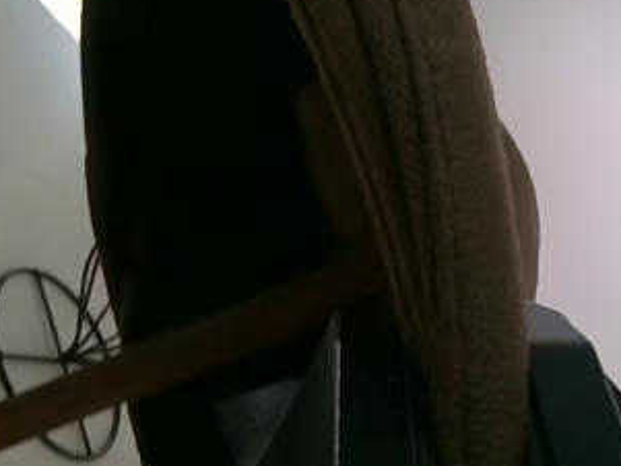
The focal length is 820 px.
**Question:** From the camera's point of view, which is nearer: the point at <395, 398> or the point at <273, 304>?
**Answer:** The point at <395, 398>

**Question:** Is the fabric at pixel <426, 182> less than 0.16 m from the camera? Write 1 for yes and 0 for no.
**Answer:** 1

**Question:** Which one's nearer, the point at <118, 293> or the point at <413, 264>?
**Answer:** The point at <413, 264>

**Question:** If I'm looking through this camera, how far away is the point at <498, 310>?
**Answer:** 0.065 m

